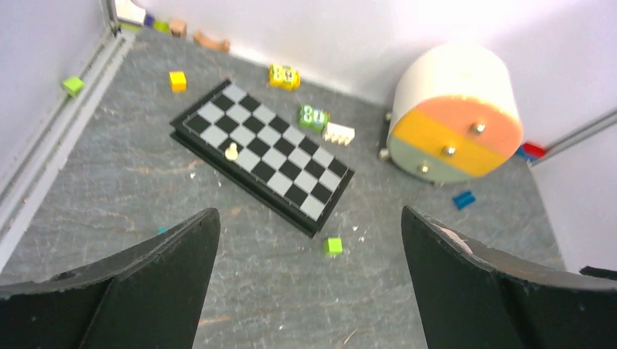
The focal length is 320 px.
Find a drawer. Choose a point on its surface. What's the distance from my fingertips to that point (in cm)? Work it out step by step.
Where the fingertips would meet: at (309, 214), depth ≈ 14.9 cm
Drawer: at (416, 130), depth ≈ 60.1 cm
Ahead = object depth - fingertip depth = 60.1 - 14.9 = 45.2 cm
Right of the fingertips ≈ 19.9 cm
Down from the fingertips ≈ -10.5 cm
Total distance = sqrt(ahead^2 + right^2 + down^2) = sqrt(45.2^2 + 19.9^2 + (-10.5)^2) = 50.5 cm
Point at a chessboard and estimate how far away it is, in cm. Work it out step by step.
Location: (284, 167)
Opposite edges: (194, 104), (334, 205)
Size in the image = sqrt((334 - 194)^2 + (205 - 104)^2) = 173 px
Real size ≈ 31.3 cm
Depth = focal length * real size / size in the image = 320 * 31.3 / 173 = 57.9 cm
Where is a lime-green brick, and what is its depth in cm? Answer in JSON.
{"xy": [73, 83], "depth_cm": 56.2}
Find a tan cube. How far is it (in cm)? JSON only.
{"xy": [176, 23], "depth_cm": 67.7}
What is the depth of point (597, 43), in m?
0.654
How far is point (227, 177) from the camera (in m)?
0.562
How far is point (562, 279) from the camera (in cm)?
6.6
